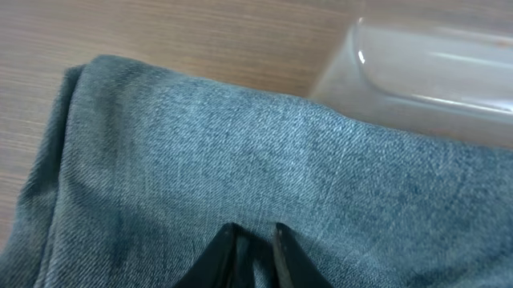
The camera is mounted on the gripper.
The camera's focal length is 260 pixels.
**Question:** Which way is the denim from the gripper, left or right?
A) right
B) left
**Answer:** B) left

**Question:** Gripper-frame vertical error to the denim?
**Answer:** up 0.8 inches

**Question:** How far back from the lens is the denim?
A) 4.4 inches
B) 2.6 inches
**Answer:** A) 4.4 inches

